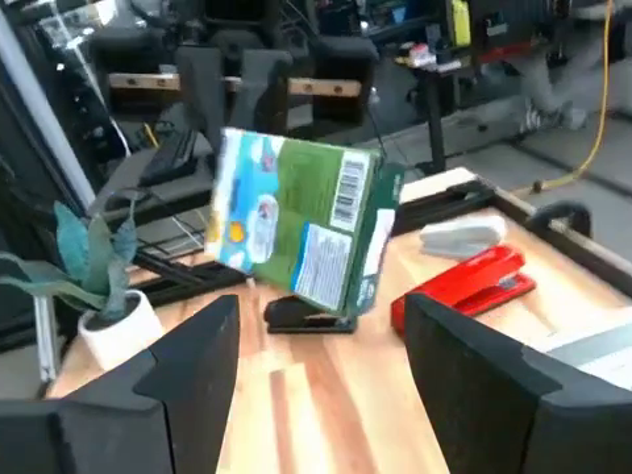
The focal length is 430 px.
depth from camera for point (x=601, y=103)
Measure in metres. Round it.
Approx. 3.3m.
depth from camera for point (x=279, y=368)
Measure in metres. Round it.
Approx. 0.5m.
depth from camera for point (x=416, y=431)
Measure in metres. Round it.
Approx. 0.4m.
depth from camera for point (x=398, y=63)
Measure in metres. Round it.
Approx. 2.7m.
